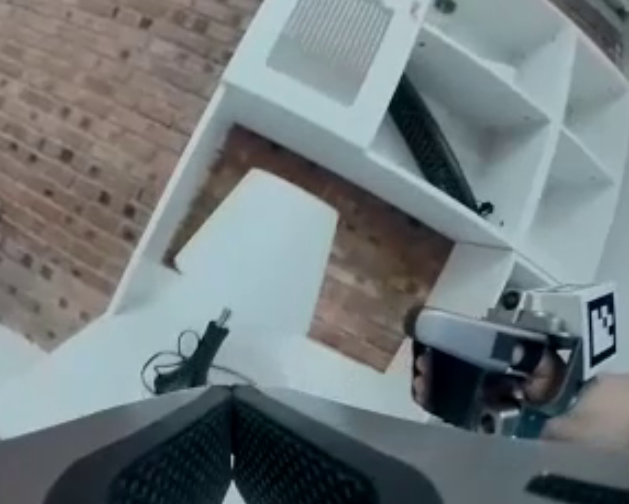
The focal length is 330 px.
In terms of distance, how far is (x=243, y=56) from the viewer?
53.2 cm

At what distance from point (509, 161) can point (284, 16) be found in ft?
2.07

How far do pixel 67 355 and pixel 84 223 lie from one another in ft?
1.82

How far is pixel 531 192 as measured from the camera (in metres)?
0.70

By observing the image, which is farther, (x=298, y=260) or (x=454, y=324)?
(x=298, y=260)

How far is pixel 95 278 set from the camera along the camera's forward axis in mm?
814

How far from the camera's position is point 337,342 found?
97.0 centimetres

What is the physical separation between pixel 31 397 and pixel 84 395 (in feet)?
0.24

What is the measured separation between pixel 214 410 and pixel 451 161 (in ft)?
2.58

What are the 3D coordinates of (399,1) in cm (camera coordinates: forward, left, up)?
(57.8, -19.4, 49.1)

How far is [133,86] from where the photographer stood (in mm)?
765

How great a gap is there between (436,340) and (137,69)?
0.96m

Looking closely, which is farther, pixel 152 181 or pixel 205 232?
pixel 152 181

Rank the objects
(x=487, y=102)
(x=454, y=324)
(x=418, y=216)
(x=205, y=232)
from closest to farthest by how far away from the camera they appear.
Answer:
(x=454, y=324), (x=205, y=232), (x=487, y=102), (x=418, y=216)

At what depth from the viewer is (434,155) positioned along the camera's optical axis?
0.78 metres

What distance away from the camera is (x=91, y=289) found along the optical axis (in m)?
0.82

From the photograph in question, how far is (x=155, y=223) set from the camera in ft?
1.77

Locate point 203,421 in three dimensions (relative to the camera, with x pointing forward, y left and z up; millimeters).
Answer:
(89, 30, -51)

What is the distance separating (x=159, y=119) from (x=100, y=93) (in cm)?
20.3

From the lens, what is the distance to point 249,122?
761 millimetres

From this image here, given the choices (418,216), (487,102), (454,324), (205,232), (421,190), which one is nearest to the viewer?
(454,324)

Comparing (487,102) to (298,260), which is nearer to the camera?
(298,260)

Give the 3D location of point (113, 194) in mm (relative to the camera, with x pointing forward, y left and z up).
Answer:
(795, 549, 157)
